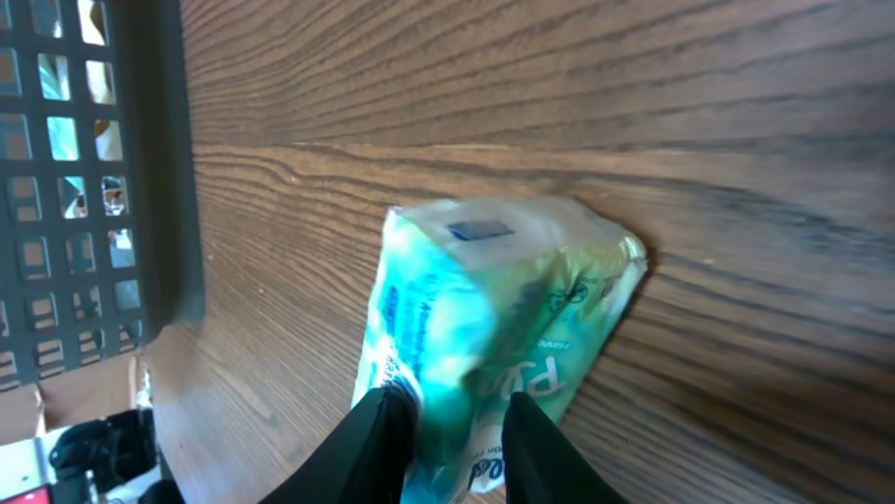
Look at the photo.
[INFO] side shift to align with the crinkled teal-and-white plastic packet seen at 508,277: Right 0.01 meters.
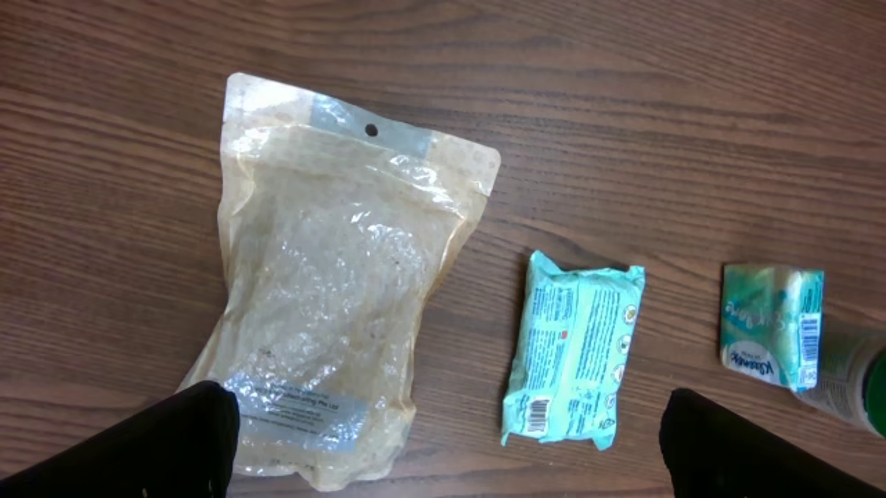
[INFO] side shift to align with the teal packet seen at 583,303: Right 0.09 meters.
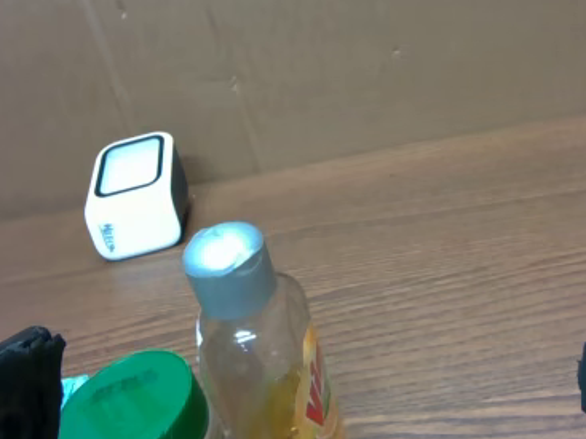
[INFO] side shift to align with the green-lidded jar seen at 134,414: Left 0.09 meters.
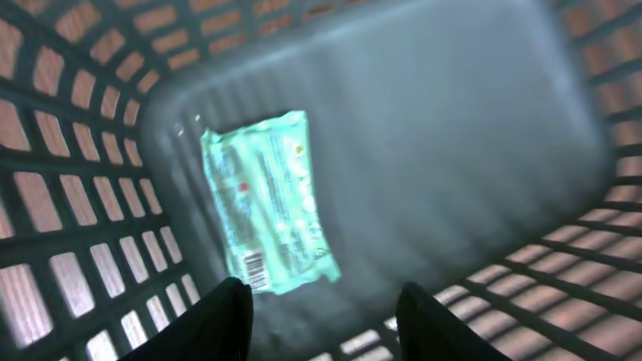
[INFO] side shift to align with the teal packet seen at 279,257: Left 0.03 meters.
